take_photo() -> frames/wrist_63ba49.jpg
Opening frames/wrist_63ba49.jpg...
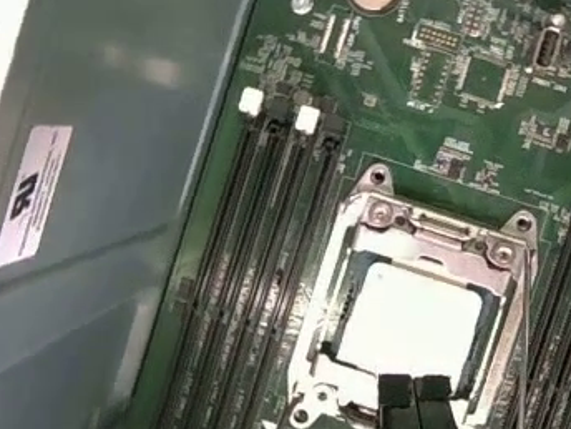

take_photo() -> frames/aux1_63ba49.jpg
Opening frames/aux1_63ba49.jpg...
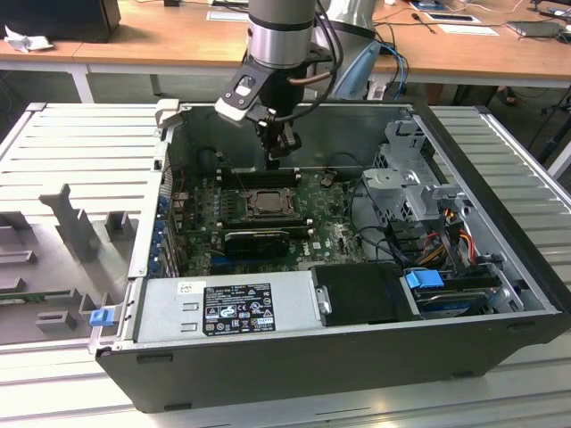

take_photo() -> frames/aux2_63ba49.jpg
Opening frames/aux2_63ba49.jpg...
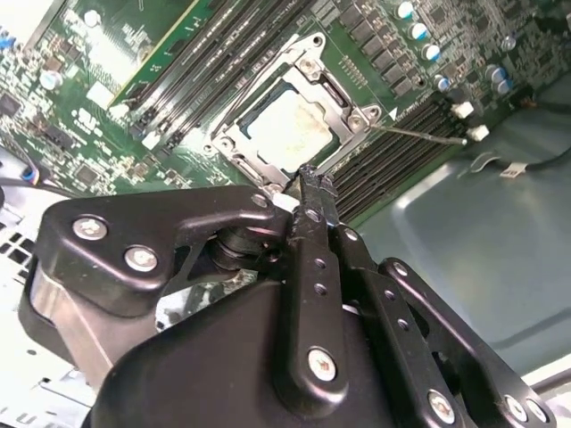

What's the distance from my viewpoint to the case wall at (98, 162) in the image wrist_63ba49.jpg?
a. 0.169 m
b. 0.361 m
a
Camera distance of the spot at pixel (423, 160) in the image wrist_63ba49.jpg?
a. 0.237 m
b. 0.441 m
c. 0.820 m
a
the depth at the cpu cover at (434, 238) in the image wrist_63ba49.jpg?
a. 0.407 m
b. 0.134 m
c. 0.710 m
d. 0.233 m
d
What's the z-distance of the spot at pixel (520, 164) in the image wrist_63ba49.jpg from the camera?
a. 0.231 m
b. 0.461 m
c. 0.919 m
a
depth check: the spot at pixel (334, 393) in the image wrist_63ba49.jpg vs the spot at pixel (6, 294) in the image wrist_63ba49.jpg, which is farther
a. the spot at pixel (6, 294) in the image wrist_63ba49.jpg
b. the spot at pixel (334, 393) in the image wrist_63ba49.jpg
b
